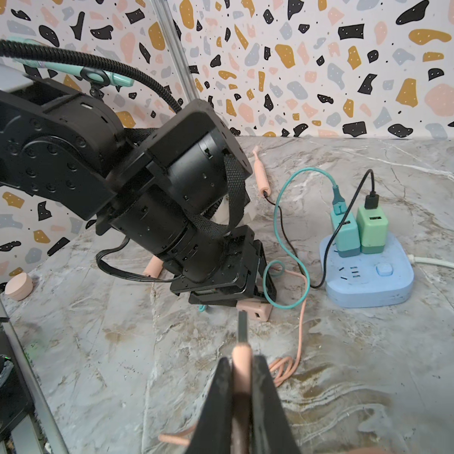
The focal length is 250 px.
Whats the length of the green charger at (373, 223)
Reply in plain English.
End to end, the green charger at (373, 223) spans about 6.7 cm.

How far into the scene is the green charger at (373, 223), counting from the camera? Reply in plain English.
The green charger at (373, 223) lies at roughly 28.9 cm from the camera.

